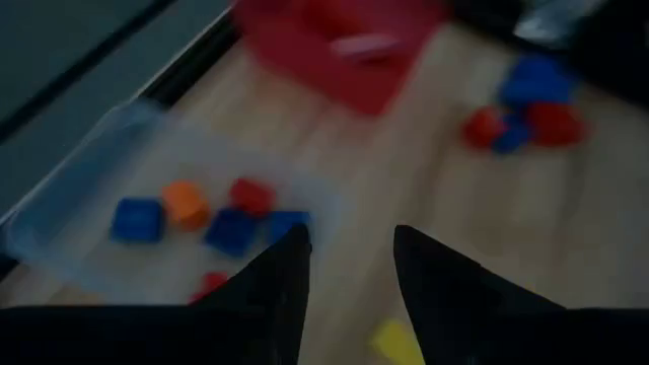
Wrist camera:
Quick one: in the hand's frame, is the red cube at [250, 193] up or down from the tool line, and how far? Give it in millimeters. 37 millimeters down
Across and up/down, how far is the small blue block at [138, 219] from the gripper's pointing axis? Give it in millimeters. 156 millimeters to the left / 55 millimeters down
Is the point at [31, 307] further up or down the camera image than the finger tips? down
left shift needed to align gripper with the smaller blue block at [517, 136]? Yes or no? no
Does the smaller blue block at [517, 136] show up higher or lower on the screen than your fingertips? higher
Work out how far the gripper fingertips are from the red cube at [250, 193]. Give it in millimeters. 162 millimeters
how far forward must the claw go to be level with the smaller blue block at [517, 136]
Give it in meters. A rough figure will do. 0.22 meters
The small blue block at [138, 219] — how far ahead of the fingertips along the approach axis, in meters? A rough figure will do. 0.13 meters
